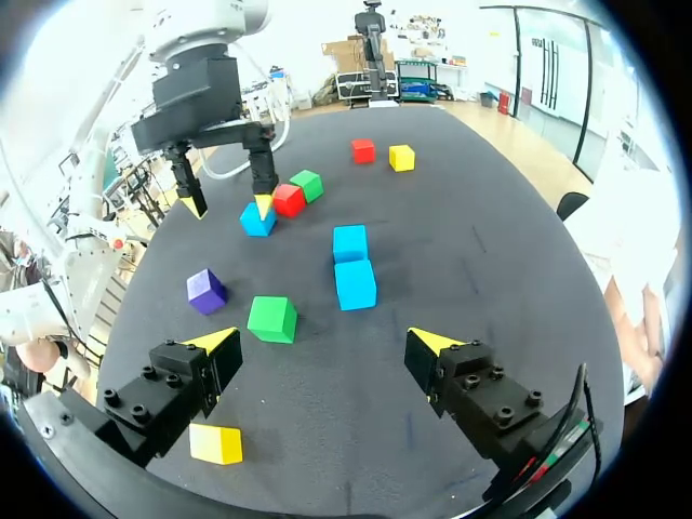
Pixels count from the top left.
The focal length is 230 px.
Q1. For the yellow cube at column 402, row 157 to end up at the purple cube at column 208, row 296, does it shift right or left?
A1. Left.

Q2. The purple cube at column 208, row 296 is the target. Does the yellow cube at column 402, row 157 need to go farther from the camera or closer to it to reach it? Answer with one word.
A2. Closer.

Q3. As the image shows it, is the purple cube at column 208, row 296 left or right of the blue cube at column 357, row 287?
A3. Left.

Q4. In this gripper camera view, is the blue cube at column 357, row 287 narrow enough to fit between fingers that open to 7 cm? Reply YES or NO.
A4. YES.

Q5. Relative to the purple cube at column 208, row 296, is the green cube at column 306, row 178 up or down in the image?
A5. Up.

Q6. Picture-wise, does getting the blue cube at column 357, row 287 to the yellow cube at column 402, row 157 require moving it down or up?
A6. Up.

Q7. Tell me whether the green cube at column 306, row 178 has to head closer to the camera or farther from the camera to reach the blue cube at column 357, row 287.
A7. Closer.

